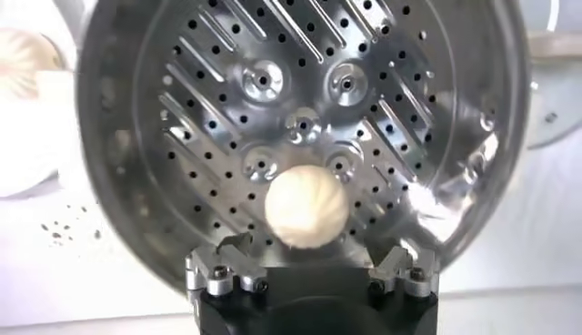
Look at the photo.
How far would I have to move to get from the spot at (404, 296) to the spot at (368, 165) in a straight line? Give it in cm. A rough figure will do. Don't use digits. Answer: fifteen centimetres
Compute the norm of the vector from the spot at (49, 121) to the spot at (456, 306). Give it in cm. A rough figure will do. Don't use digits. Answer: sixty centimetres
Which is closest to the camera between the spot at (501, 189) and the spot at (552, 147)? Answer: the spot at (501, 189)
